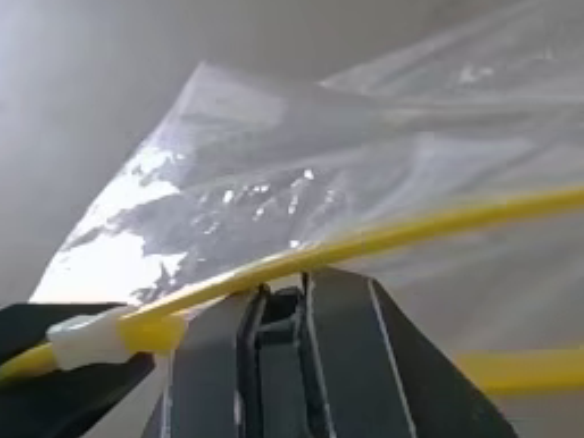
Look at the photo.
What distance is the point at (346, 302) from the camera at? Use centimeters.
Approx. 8.3 centimeters.
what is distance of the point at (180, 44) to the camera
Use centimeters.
Approx. 36.0 centimeters.
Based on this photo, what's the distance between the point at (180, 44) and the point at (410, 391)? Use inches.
Approx. 12.0 inches.
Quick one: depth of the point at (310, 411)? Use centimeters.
Approx. 7.1 centimeters.
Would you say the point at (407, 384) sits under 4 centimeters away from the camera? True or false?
False.
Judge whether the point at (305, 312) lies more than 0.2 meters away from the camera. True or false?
False.
